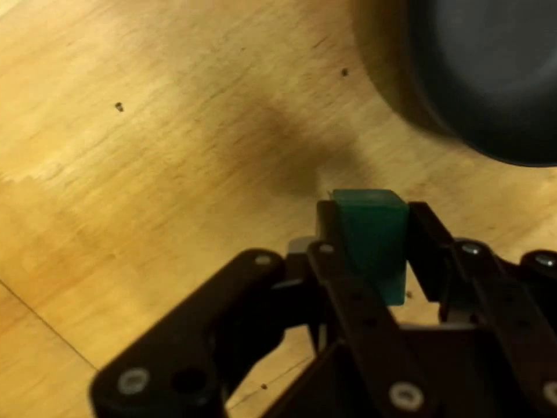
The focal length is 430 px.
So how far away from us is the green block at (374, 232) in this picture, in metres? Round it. 0.16
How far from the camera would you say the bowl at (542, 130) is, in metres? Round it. 0.23
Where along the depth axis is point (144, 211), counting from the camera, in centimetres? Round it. 27
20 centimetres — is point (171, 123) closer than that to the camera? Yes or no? No
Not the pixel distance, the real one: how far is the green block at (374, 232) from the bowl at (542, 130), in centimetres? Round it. 15
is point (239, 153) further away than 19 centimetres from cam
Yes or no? Yes
